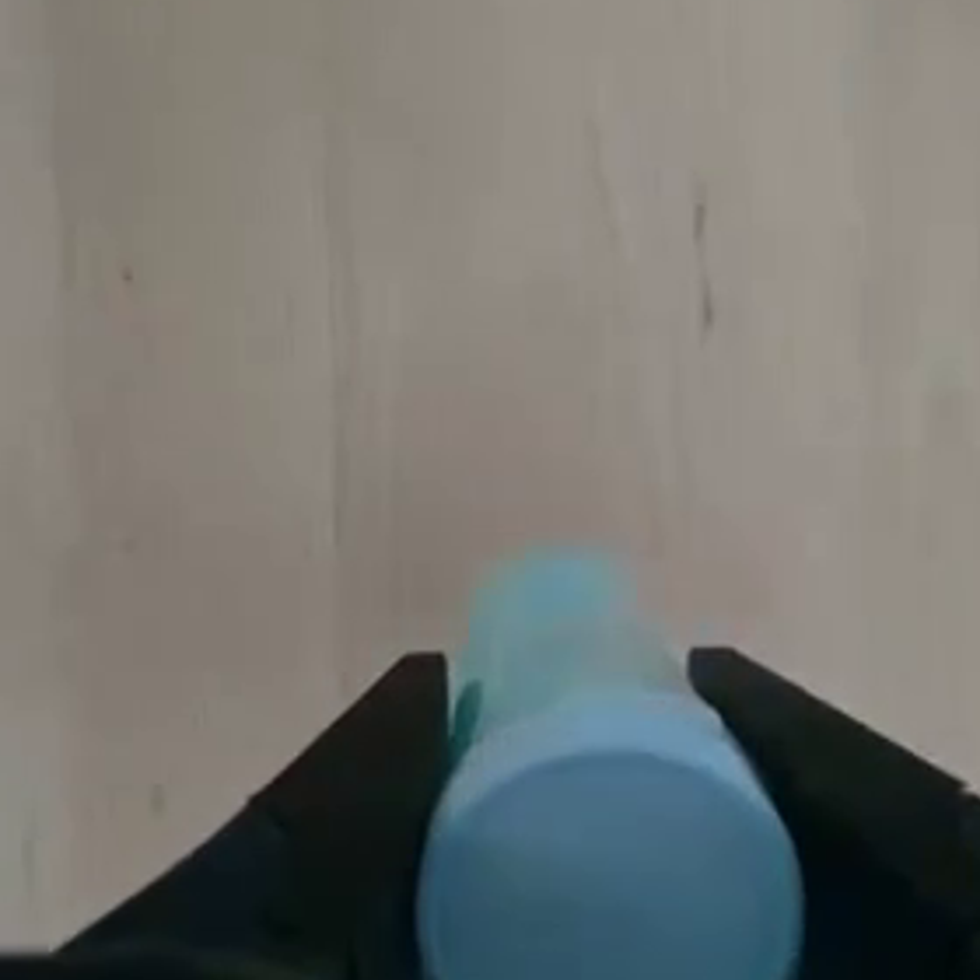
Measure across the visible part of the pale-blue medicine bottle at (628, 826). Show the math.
Physical span ≈ 2.4 cm
Edge pixels: (443, 795), (795, 854)
Span in the image = √((795 - 443)² + (854 - 795)²) = 357 px
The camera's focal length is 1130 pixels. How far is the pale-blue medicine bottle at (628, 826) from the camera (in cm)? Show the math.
Distance = focal length × physical span / span in the image = 1130 × 2.4 / 357 = 7.6 cm
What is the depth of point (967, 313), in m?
0.202
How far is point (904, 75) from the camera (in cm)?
20.1
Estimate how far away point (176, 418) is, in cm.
20.2
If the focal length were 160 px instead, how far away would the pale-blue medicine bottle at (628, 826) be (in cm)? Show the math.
Distance = focal length × physical span / span in the image = 160 × 2.4 / 357 = 1.1 cm
